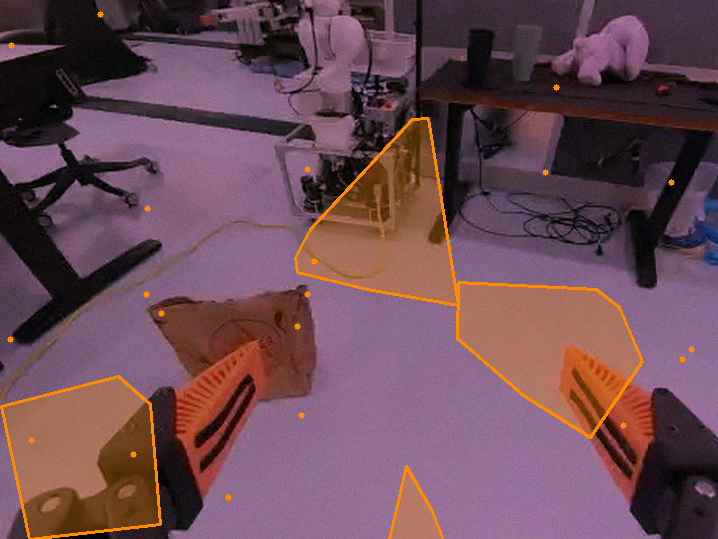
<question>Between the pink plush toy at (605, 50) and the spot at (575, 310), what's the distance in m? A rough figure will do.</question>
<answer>approx. 0.9 m</answer>
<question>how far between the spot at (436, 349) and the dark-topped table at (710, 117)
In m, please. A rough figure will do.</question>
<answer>approx. 1.1 m</answer>
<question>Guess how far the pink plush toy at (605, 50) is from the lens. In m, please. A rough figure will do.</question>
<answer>approx. 1.2 m</answer>
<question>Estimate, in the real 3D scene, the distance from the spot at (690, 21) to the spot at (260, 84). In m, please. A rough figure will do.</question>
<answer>approx. 3.4 m</answer>
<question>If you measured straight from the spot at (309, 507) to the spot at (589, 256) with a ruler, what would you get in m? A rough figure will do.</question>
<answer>approx. 1.4 m</answer>
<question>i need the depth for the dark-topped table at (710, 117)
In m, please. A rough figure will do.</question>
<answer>approx. 1.0 m</answer>
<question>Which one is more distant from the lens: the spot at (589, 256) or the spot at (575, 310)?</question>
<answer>the spot at (589, 256)</answer>
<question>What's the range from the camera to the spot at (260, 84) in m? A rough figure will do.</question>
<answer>approx. 3.8 m</answer>
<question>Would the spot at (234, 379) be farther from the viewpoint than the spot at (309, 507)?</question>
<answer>no</answer>
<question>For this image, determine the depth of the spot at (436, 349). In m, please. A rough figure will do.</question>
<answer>approx. 1.2 m</answer>
